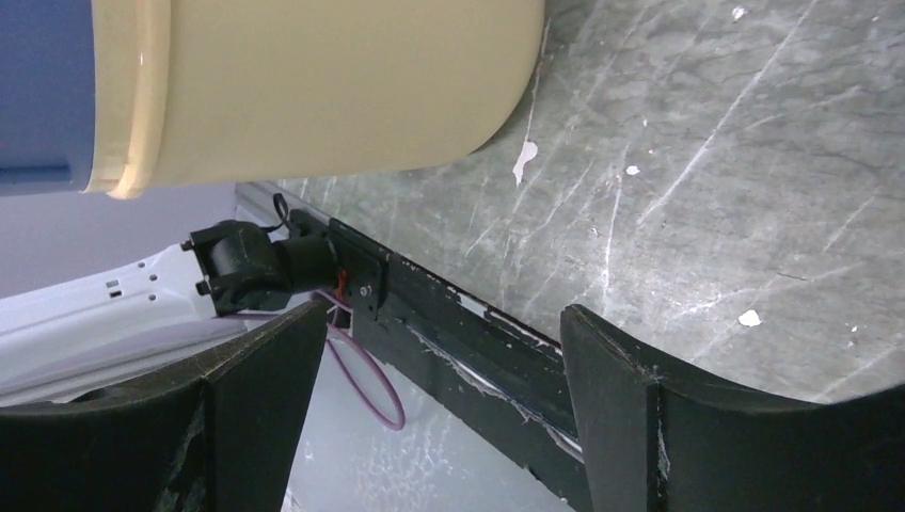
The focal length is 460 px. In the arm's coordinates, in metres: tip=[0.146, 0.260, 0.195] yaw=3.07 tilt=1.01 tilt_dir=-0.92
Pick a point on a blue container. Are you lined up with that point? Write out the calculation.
Blue container: pixel (45, 27)
Going straight down, the gripper lands at: (677, 246)
Error right in the picture ≈ -0.083 m
Error up in the picture ≈ 0.087 m
Picture right, in the arm's axes = (cos(yaw), sin(yaw)) = (cos(3.07), sin(3.07)) = (-0.997, 0.072)
Picture up, in the arm's axes = (-sin(yaw), cos(yaw)) = (-0.072, -0.997)
Move = error right × picture right + error up × picture up = -0.083 × (-0.997, 0.072) + 0.087 × (-0.072, -0.997) = (0.076, -0.093) m
Goal = tip + move = (0.146, 0.260) + (0.076, -0.093) = (0.222, 0.167) m
Length of the move = √(0.076² + (-0.093)²) = 0.120 m
Lined up (within 0.02 m)? 0.120 ≥ 0.02, so no
